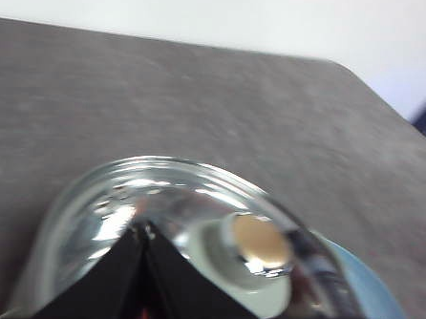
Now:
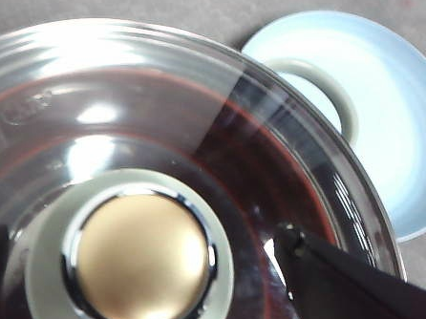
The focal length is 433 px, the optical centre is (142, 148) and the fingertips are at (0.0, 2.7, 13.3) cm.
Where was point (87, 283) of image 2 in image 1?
[238, 243]
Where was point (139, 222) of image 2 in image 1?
[258, 226]
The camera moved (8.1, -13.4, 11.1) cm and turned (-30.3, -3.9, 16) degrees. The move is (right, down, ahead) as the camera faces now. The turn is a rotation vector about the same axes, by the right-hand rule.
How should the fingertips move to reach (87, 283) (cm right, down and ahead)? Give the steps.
Match in image 1: (238, 243)
Lens distortion: small
With the camera's turn undone = (238, 243) rotated by (30.3, 3.9, -16) degrees = (265, -27)
Parallax in y = -27 - 283 = -310 px
Pixels from centre = -27 - 148 = -175 px
Depth = (focal length * move down - pixels from centre * move ahead) / parallax = (433 * (-13.4) - (-175) * 11.1) / (-310) = (-5802.2 - (-1942.5)) / (-310) = -3859.7 / (-310) = 12.5 cm
Right of the camera = (x - centre x) * depth / focal length = (87 - 142) * 12.5 / 433 = -1.6 cm
Down from the camera = (y - centre y) * depth / focal length = (283 - 148) * 12.5 / 433 = 3.9 cm
Offset = (right, down, depth) - fingertips = (-1.6, 3.9, 12.5) - (0.0, 2.7, 13.3) = (-1.6, 1.2, -0.8) cm
Is that point where the fingertips would close? yes
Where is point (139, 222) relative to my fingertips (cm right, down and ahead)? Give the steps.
Match in image 1: (258, 226)
Lens distortion: small
With the camera's turn undone = (258, 226) rotated by (30.3, 3.9, -16) degrees = (284, -53)
Parallax in y = -53 - 222 = -275 px
Pixels from centre = -53 - 148 = -201 px
Depth = (focal length * move down - pixels from centre * move ahead) / parallax = (433 * (-13.4) - (-201) * 11.1) / (-275) = (-5802.2 - (-2231.1)) / (-275) = -3571.1 / (-275) = 13.0 cm
Right of the camera = (x - centre x) * depth / focal length = (139 - 142) * 13.0 / 433 = -0.1 cm
Down from the camera = (y - centre y) * depth / focal length = (222 - 148) * 13.0 / 433 = 2.2 cm
Offset = (right, down, depth) - fingertips = (-0.1, 2.2, 13.0) - (0.0, 2.7, 13.3) = (-0.1, -0.5, -0.3) cm
Is that point where the fingertips would close? yes
